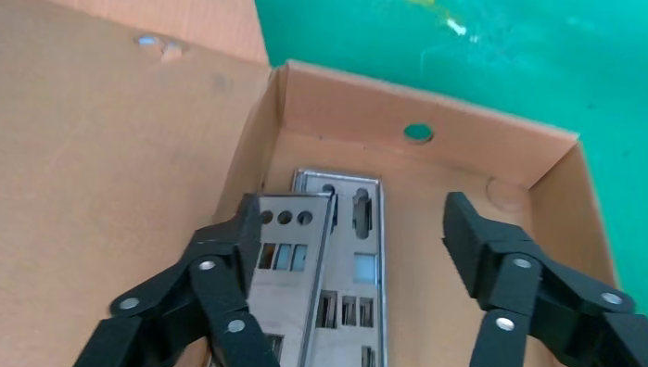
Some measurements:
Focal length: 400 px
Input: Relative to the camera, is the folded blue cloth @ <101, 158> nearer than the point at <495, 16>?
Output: not in frame
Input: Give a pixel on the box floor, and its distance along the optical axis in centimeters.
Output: <432, 270>, 22.2 cm
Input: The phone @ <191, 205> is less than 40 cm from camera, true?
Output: phone not found
